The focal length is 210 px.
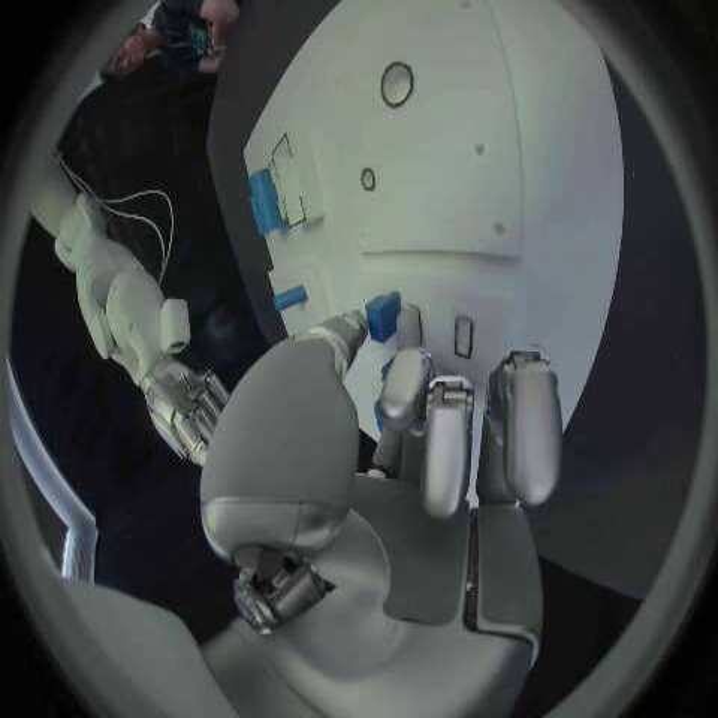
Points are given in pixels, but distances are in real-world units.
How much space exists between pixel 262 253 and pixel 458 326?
343 millimetres

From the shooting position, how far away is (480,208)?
3.17 inches

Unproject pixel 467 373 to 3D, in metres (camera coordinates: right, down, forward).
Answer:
(0.073, 0.009, 0.130)

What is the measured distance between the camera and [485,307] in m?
0.10

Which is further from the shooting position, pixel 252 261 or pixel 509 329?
pixel 252 261

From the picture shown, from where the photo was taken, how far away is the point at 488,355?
114 mm

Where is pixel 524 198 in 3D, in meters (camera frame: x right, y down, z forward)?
(0.079, -0.063, 0.068)

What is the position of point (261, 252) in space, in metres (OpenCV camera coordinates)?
(-0.186, -0.155, 0.323)

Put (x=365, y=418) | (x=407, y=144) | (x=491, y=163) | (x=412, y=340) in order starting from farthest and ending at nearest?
(x=365, y=418) > (x=412, y=340) > (x=407, y=144) > (x=491, y=163)

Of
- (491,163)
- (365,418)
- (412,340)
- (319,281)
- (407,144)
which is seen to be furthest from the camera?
(365,418)

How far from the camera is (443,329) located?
132 millimetres

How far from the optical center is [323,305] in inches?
9.15

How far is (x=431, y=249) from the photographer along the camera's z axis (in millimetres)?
109

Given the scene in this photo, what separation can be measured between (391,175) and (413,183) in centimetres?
1.7

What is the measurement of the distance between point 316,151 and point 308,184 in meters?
0.03

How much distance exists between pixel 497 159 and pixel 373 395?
220 millimetres

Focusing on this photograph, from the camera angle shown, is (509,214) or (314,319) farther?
(314,319)

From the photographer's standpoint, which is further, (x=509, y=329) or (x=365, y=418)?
(x=365, y=418)

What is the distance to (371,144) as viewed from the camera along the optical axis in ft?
0.34

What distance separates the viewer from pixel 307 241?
20.7 centimetres

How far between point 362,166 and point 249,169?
24.0 centimetres

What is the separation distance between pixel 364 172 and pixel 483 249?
90 mm

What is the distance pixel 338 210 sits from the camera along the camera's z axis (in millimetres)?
153
